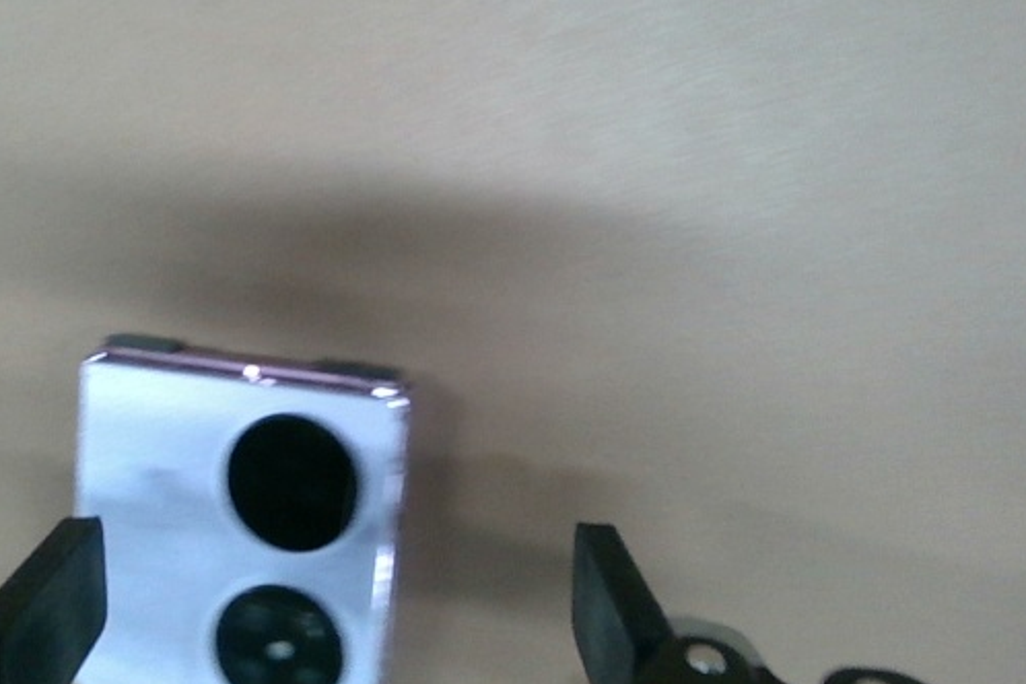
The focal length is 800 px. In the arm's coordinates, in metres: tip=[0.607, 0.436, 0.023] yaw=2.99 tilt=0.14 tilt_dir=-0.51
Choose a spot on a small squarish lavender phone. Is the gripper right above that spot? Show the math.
Small squarish lavender phone: pixel (244, 546)
Where the gripper would land: (356, 516)
Gap right in the image: about -0.026 m
Gap up in the image: about -0.008 m
Image right, in the arm's axes = (cos(yaw), sin(yaw)) = (cos(2.99), sin(2.99)) = (-0.989, 0.151)
Image up, in the arm's axes = (-sin(yaw), cos(yaw)) = (-0.151, -0.989)
Move = gap right * image right + gap up * image up = -0.026 * (-0.989, 0.151) + (-0.008) * (-0.151, -0.989) = (0.027, 0.004) m
Goal = tip + move = (0.607, 0.436) + (0.027, 0.004) = (0.634, 0.440) m
Distance to move = sqrt(0.027^2 + 0.004^2) = 0.027 m
Lined up (within 0.02 m)? 0.027 >= 0.02, so no
